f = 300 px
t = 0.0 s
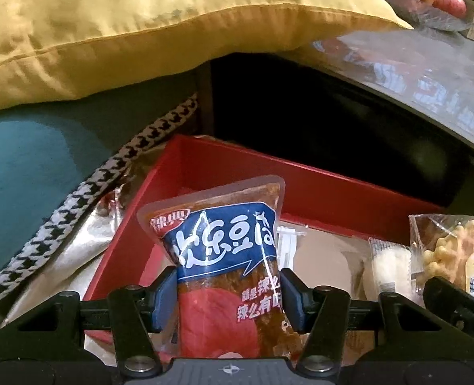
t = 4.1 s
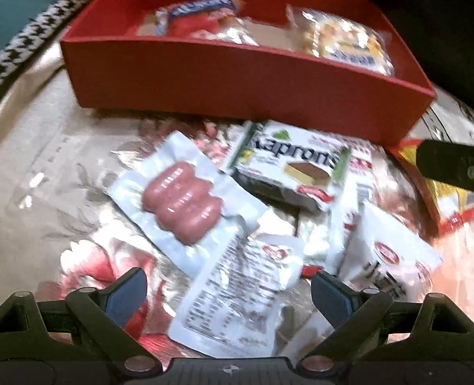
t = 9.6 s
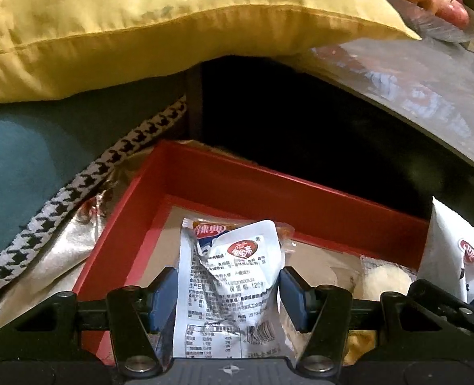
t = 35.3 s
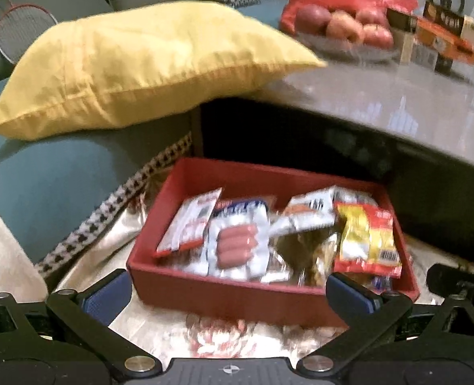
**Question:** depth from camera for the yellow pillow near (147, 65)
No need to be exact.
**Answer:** Approximately 12 inches.

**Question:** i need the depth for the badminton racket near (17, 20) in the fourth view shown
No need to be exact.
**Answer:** 22 inches, roughly.

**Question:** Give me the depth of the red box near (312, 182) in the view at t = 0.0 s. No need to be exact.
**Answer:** That's 11 inches.

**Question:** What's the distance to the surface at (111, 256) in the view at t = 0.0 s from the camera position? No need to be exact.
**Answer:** 7 inches or so.

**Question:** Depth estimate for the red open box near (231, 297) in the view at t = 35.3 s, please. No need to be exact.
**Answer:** It's 11 inches away.

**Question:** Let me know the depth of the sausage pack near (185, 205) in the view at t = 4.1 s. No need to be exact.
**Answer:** Roughly 7 inches.

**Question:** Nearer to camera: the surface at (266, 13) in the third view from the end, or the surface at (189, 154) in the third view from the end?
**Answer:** The surface at (189, 154) in the third view from the end.

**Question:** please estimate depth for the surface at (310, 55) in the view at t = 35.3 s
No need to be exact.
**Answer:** 13 inches, roughly.

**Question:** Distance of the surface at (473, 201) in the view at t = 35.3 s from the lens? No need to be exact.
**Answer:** 12 inches.

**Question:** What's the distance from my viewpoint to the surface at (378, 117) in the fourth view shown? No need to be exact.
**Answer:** It's roughly 14 inches from the lens.

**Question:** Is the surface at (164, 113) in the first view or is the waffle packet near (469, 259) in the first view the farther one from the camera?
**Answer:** The surface at (164, 113) in the first view lies farther out.

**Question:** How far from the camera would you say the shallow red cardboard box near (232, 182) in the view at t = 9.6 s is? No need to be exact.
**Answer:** The shallow red cardboard box near (232, 182) in the view at t = 9.6 s sits about 10 inches away.

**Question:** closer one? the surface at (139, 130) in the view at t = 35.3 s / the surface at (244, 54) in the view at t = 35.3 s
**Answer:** The surface at (244, 54) in the view at t = 35.3 s is closer.

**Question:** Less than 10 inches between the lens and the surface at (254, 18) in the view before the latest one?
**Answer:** yes

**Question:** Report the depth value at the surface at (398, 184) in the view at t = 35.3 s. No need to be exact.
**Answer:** About 14 inches.

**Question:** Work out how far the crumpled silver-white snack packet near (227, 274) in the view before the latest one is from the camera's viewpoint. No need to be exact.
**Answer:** Depth: 5 inches.

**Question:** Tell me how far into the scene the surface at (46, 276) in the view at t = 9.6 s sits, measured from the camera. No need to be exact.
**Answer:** Roughly 8 inches from the viewpoint.

